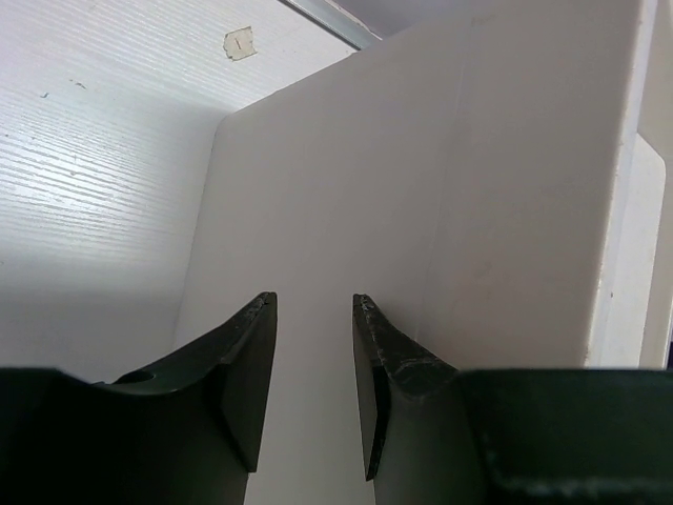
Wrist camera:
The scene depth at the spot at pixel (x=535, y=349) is 103 millimetres.
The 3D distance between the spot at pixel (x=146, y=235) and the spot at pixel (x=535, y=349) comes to 271 millimetres.
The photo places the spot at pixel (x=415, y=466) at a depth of 61 millimetres.
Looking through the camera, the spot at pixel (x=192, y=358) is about 86 millimetres away.
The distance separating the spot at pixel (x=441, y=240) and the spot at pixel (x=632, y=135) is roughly 55 millimetres.
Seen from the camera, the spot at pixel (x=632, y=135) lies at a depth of 98 millimetres.
